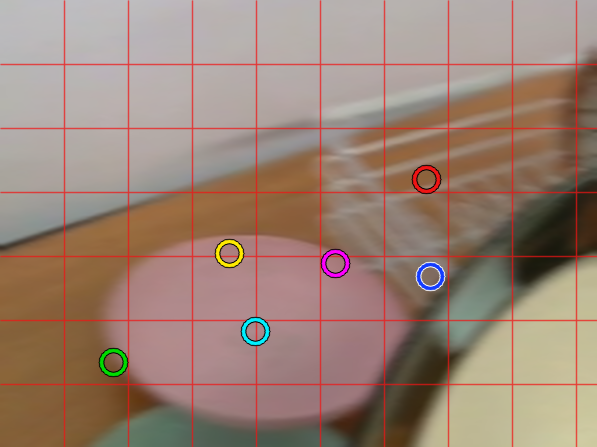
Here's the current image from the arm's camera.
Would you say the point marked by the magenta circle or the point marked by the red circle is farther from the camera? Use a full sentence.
Comparing how far the point marked by the magenta circle and the point marked by the red circle are from the camera, the farther is the point marked by the red circle.

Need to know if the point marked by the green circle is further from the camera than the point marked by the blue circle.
nope

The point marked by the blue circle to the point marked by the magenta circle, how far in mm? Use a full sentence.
A string stretched from the point marked by the blue circle to the point marked by the magenta circle would measure 85 mm.

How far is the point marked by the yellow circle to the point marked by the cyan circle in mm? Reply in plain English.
Straight-line distance, the point marked by the yellow circle to the point marked by the cyan circle: 74 mm.

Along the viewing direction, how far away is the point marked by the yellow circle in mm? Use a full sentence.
The range from the camera to the point marked by the yellow circle is 565 mm.

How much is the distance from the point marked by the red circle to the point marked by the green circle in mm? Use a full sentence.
The Euclidean distance from the point marked by the red circle to the point marked by the green circle measures 340 mm.

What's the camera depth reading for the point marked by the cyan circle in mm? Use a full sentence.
Along the camera's viewing axis, the point marked by the cyan circle is 518 mm out.

